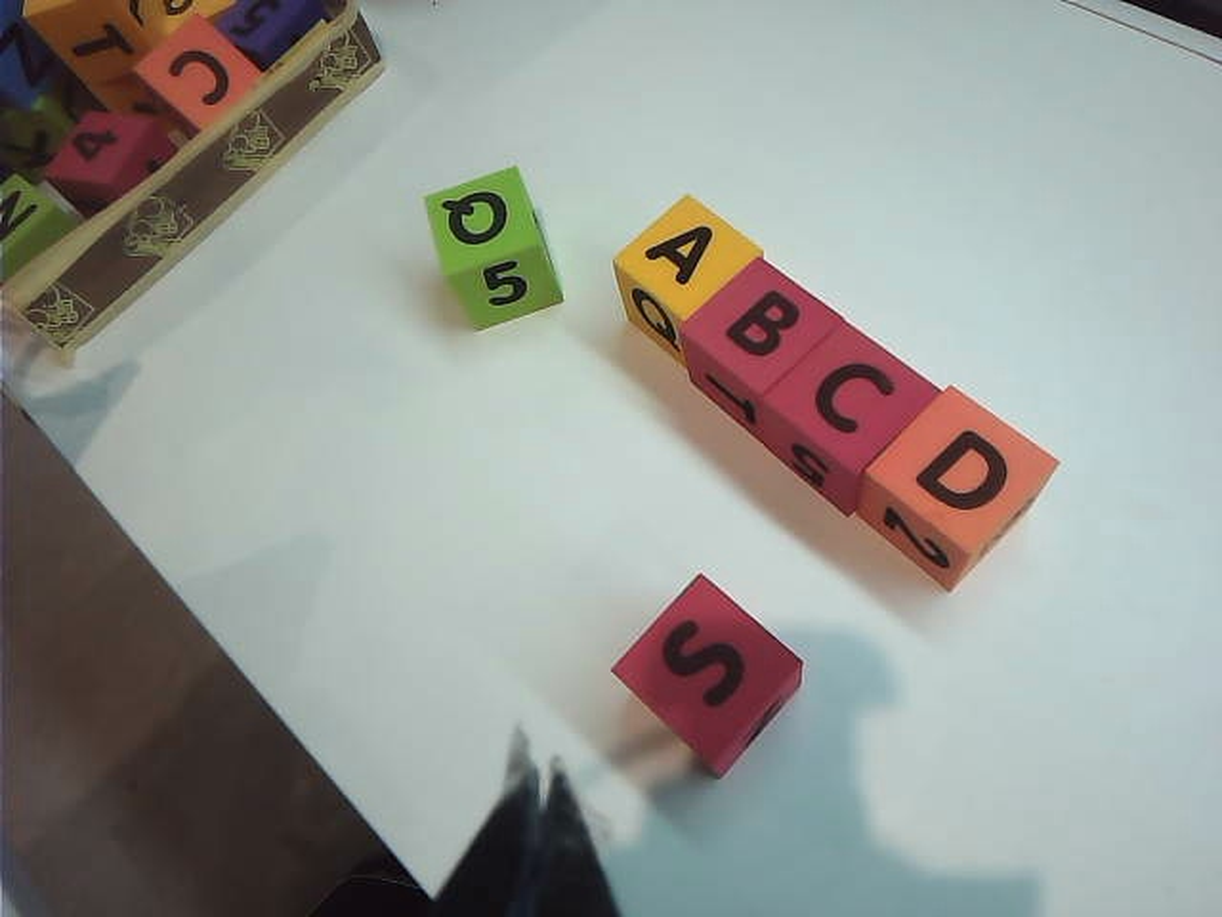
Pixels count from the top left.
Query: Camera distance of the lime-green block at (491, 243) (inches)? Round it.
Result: 16 in
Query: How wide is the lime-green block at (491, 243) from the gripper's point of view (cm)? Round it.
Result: 5 cm
